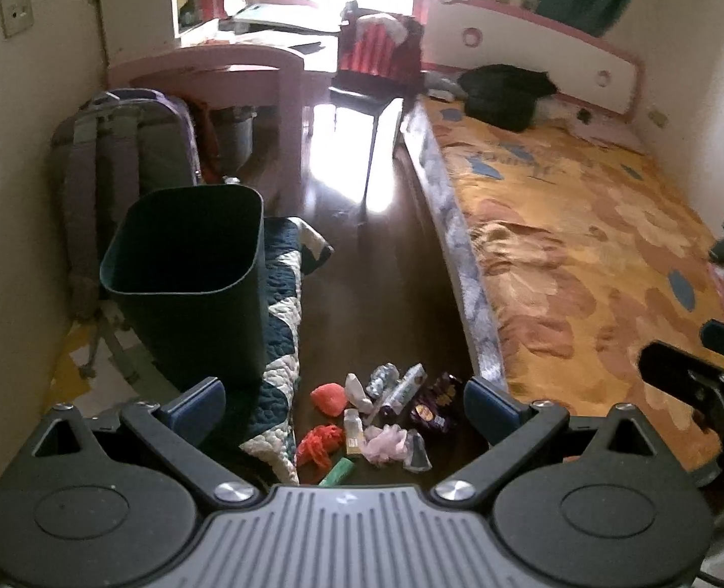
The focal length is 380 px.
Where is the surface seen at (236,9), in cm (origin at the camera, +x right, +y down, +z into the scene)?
(-46.6, -109.5, 109.5)

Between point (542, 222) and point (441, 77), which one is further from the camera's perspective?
point (441, 77)

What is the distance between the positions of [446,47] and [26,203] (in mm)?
1897

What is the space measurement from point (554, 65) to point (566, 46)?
15.1 cm

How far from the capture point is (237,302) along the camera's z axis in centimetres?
45.9

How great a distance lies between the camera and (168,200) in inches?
21.74

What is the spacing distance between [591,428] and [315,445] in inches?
36.91

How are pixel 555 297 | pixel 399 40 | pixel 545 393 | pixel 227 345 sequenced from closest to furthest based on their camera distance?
pixel 227 345 → pixel 545 393 → pixel 555 297 → pixel 399 40

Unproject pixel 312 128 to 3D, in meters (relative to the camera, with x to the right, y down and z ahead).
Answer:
(-0.275, -0.949, 2.022)

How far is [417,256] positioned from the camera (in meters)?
1.487

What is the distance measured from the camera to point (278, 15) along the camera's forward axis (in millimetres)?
1126

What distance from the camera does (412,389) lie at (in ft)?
3.492

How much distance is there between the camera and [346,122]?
2012 mm

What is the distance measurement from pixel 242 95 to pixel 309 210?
0.825 metres

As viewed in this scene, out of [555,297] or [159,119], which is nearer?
[159,119]

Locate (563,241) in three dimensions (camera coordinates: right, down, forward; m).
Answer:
(0.604, -0.156, 1.016)

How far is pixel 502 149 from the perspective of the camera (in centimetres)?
134.8

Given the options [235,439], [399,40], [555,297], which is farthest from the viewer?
[399,40]

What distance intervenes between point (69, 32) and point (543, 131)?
186.7cm

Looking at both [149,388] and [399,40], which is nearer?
[149,388]

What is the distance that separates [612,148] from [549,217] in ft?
3.565

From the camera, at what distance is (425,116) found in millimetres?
1463

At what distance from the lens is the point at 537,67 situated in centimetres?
165.8
